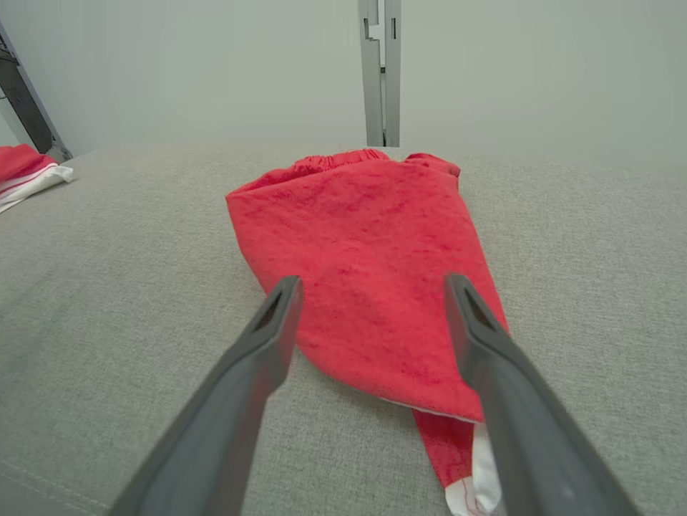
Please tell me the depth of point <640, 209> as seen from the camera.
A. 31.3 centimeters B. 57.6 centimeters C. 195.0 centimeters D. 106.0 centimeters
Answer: A.
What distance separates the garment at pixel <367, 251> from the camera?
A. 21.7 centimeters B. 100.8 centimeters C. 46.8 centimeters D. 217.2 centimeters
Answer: A.
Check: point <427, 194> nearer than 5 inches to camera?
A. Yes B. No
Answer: B.
